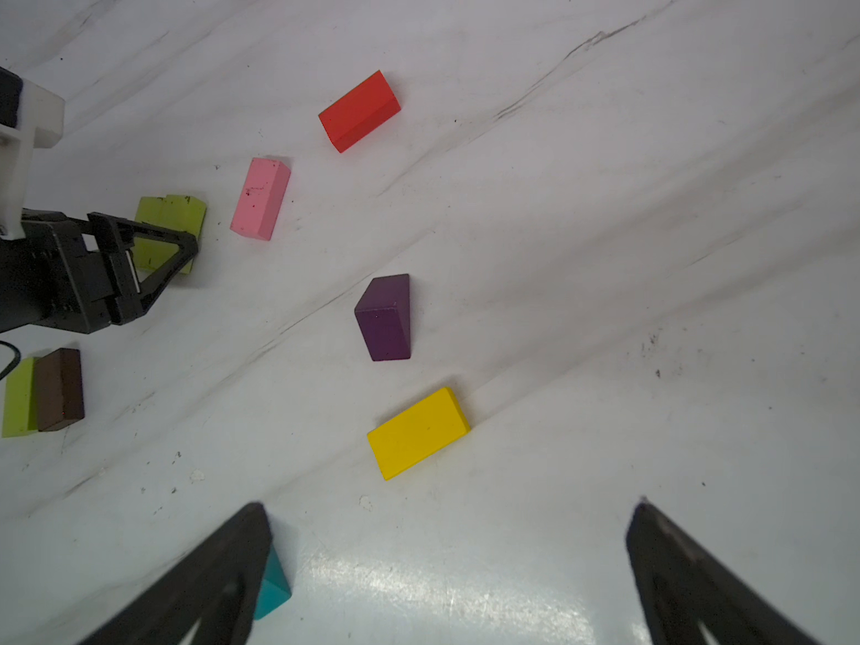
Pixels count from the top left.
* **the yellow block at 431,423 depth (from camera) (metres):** 0.23
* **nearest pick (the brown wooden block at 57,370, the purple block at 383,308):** purple block
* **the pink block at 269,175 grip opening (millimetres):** 32
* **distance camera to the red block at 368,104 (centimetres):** 29
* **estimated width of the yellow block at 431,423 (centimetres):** 3
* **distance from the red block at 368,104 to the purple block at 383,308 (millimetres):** 160
